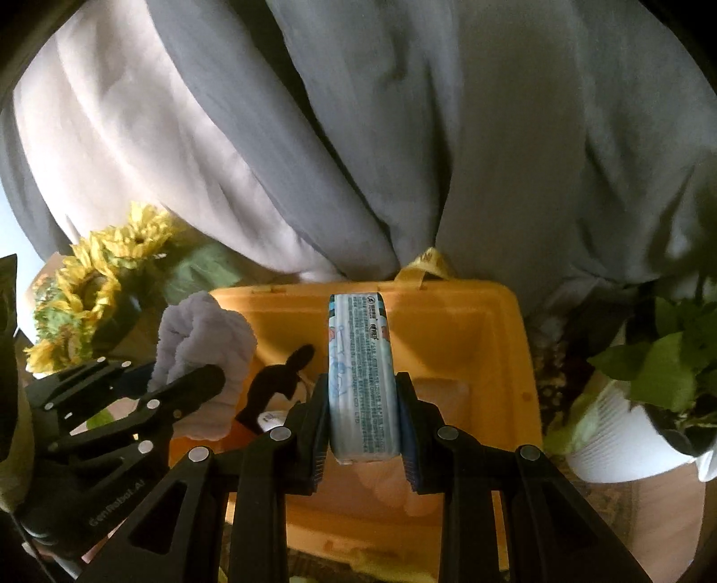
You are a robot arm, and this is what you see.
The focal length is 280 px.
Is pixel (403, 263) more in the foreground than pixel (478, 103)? No.
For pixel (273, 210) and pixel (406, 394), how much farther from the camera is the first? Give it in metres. 0.228
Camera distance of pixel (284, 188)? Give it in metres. 0.207
